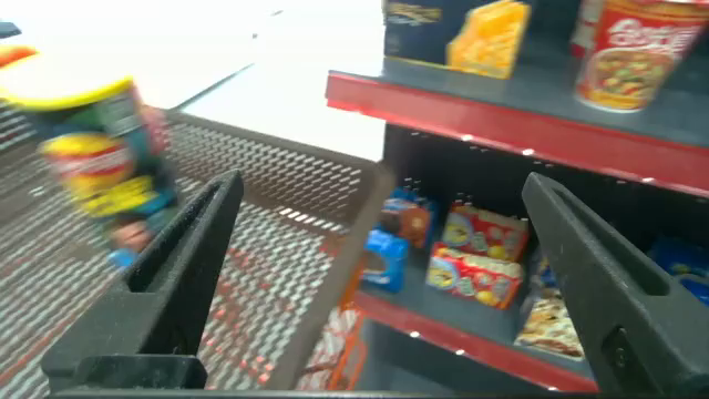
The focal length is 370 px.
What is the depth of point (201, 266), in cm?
9.3
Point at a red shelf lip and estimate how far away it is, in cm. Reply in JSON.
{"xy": [646, 160], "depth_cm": 35.2}
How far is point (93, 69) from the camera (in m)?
0.228
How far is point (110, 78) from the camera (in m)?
0.218
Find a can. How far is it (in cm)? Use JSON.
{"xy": [648, 31], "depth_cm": 32.2}
